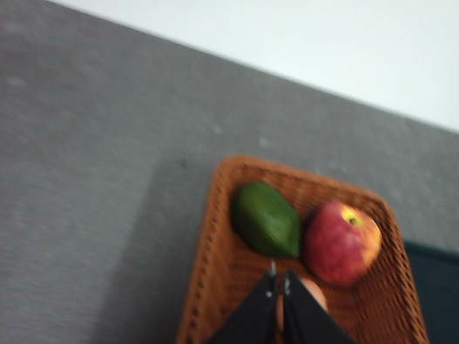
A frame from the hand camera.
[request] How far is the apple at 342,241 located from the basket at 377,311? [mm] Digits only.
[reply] 75
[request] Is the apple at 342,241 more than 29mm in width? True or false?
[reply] true
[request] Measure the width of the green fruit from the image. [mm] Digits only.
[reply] 66
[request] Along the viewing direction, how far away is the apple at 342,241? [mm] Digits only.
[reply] 354
